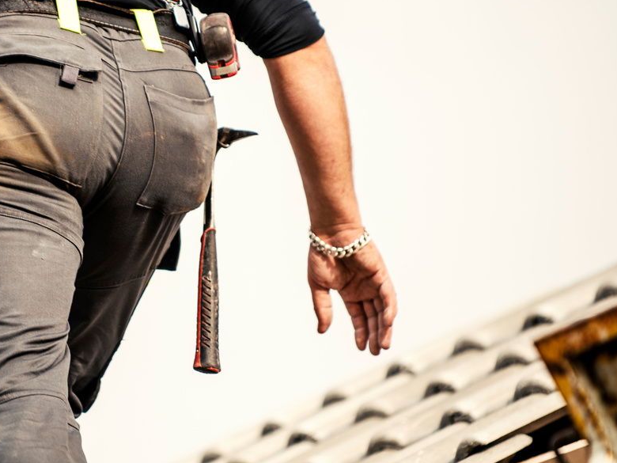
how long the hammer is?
approximately 36 cm
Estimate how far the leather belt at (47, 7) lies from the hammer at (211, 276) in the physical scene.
approximately 50 cm
